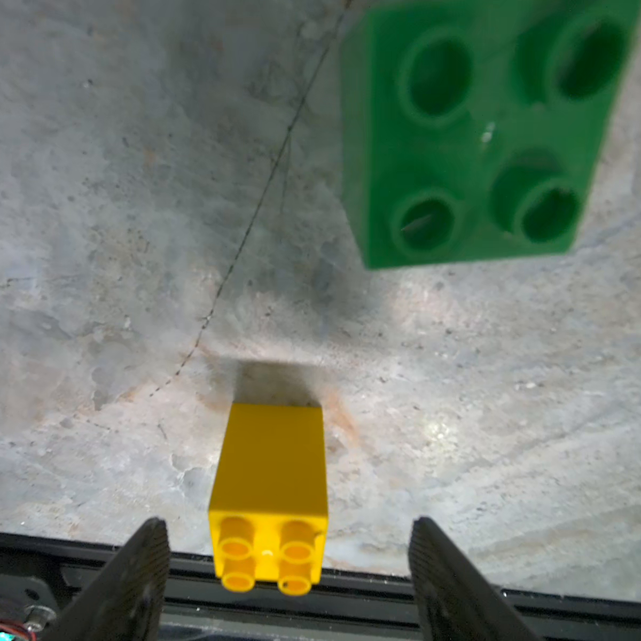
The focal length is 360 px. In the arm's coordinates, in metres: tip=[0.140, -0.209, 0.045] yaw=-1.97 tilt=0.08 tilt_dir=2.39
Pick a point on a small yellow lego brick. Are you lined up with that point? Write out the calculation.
Small yellow lego brick: at (271, 471)
Going straight down, the gripper lands at: (288, 531)
Offset right in the image ≈ -0.005 m
Offset up in the image ≈ 0.008 m
Image right, in the arm's axes = (cos(yaw), sin(yaw)) = (cos(-1.97), sin(-1.97)) = (-0.389, -0.921)
Image up, in the arm's axes = (-sin(yaw), cos(yaw)) = (0.921, -0.389)
Move = offset right × image right + offset up × image up = -0.005 × (-0.389, -0.921) + 0.008 × (0.921, -0.389) = (0.009, 0.001) m
Goal = tip + move = (0.140, -0.209) + (0.009, 0.001) = (0.149, -0.208) m
Distance to move = √(0.009² + 0.001²) = 0.009 m
Lined up (within 0.02 m)? 0.009 < 0.02, so yes
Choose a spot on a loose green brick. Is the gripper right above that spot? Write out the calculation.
Loose green brick: at (469, 127)
Going straight down, the gripper lands at: (288, 531)
Offset right in the image ≈ 0.024 m
Offset up in the image ≈ 0.089 m
Image right, in the arm's axes = (cos(yaw), sin(yaw)) = (cos(-1.97), sin(-1.97)) = (-0.389, -0.921)
Image up, in the arm's axes = (-sin(yaw), cos(yaw)) = (0.921, -0.389)
Move = offset right × image right + offset up × image up = 0.024 × (-0.389, -0.921) + 0.089 × (0.921, -0.389) = (0.073, -0.057) m
Goal = tip + move = (0.140, -0.209) + (0.073, -0.057) = (0.213, -0.266) m
Distance to move = √(0.073² + (-0.057)²) = 0.093 m
Lined up (within 0.02 m)? 0.093 ≥ 0.02, so no
